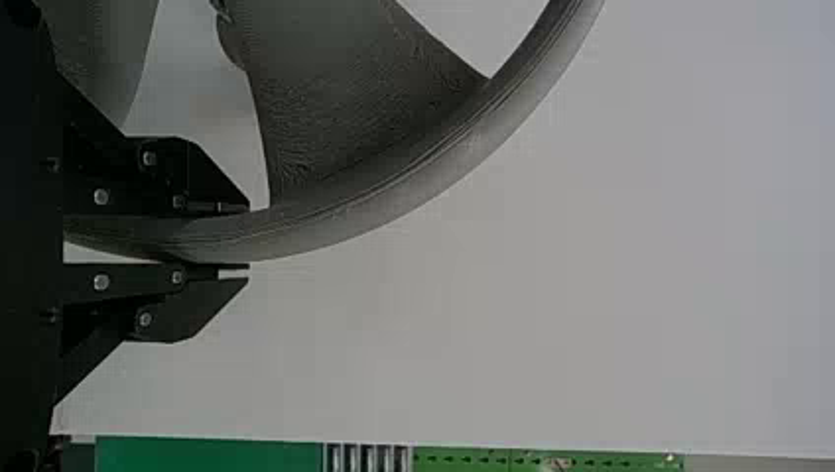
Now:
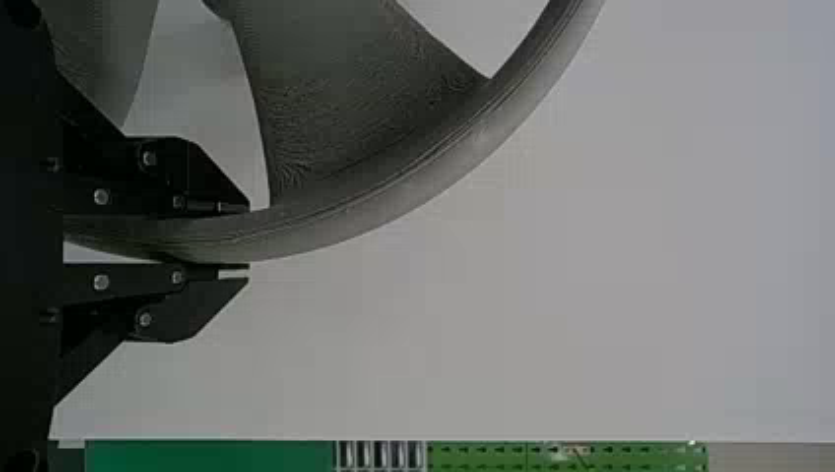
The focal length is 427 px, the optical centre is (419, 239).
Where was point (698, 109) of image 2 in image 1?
[658, 154]
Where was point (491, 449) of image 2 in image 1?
[475, 459]
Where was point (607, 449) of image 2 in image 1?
[588, 462]
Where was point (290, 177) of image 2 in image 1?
on the gripper
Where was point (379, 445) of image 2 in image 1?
[365, 450]
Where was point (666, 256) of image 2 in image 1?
[627, 284]
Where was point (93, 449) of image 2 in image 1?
[103, 445]
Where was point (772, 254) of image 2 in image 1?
[721, 285]
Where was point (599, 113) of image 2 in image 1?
[571, 154]
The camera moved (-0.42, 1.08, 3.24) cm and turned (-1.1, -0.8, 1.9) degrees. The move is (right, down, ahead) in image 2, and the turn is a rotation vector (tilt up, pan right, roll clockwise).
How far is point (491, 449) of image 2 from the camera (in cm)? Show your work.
Match in image 1: (475, 459)
Lens distortion: small
Corrected for the turn = (475, 459) rotated by (1.1, 0.8, -1.9) degrees = (488, 447)
Shift in x = 488 - 491 = -3 px, too small to triangulate
Depth by eye ≈ 117.0 cm
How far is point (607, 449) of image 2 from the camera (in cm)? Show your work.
Match in image 1: (588, 462)
Lens distortion: small
Corrected for the turn = (588, 462) rotated by (1.1, 0.8, -1.9) degrees = (600, 447)
Shift in x = 600 - 607 = -7 px, too small to triangulate
Depth by eye ≈ 114.7 cm
